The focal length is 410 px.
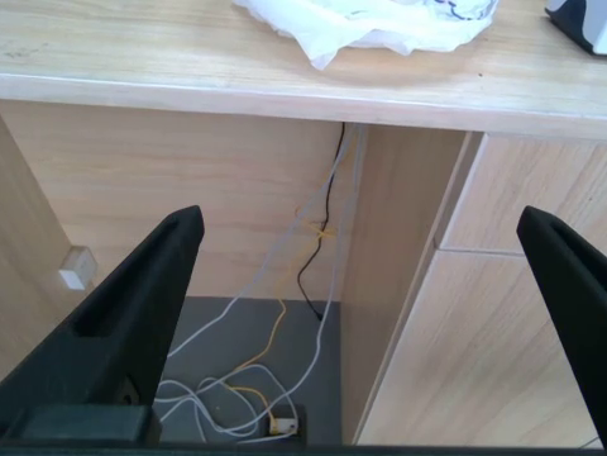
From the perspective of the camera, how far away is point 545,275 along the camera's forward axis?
0.11 meters

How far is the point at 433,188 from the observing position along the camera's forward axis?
405 millimetres

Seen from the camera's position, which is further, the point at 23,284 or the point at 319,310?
the point at 319,310

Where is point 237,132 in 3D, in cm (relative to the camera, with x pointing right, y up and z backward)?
(-13.6, 19.1, -84.8)

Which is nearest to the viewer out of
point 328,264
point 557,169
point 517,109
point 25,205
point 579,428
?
point 517,109

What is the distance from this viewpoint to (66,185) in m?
0.98

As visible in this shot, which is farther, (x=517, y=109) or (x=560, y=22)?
(x=560, y=22)

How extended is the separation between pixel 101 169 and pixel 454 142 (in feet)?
2.70

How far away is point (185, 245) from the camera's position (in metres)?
0.12

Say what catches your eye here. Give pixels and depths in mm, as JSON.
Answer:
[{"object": "bag", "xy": [371, 19], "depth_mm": 297}]

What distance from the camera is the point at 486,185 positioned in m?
0.36

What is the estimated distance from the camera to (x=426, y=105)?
30.8 centimetres

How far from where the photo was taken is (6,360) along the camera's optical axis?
0.91 m

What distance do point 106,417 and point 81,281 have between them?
3.876ft

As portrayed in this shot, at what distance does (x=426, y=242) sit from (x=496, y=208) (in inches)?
2.93

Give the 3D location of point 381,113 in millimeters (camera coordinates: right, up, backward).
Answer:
(59, 88, -317)

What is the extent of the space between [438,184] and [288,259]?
75.4cm

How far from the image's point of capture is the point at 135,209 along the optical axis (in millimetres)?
1023
